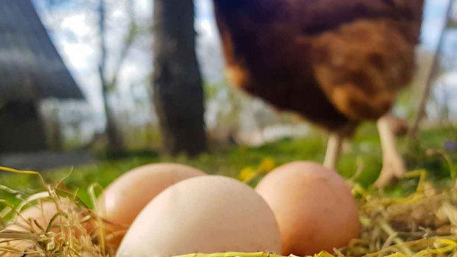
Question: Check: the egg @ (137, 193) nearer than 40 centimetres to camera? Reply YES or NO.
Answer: YES

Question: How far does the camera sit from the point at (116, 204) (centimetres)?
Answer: 28.4 centimetres

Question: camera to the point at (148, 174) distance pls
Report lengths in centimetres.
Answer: 29.4 centimetres

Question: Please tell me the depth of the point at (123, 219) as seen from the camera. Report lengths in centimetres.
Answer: 28.2 centimetres

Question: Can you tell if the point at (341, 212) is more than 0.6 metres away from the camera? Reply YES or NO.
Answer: NO

